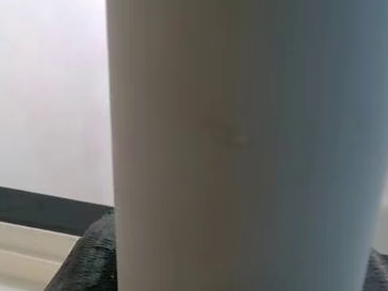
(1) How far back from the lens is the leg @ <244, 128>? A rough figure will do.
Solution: ~6 centimeters.
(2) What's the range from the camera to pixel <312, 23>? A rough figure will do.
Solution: ~5 centimeters.
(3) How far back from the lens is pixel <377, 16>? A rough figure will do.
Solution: ~5 centimeters.
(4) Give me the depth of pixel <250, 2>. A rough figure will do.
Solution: ~5 centimeters.
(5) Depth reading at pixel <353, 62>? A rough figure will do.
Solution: ~5 centimeters.
